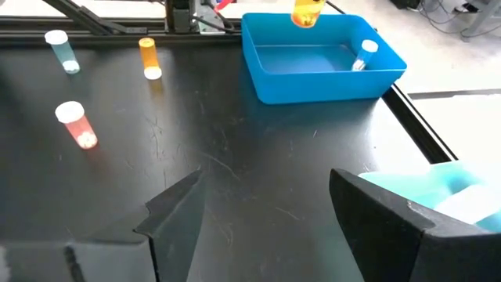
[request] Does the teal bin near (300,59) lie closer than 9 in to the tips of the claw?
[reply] No
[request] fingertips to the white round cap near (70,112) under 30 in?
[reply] Yes
